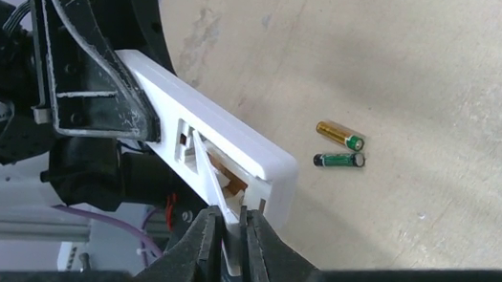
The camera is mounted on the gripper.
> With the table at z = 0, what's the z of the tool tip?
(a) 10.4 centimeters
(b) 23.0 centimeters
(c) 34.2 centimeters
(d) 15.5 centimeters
d
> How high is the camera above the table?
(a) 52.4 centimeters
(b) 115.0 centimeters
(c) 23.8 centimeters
c
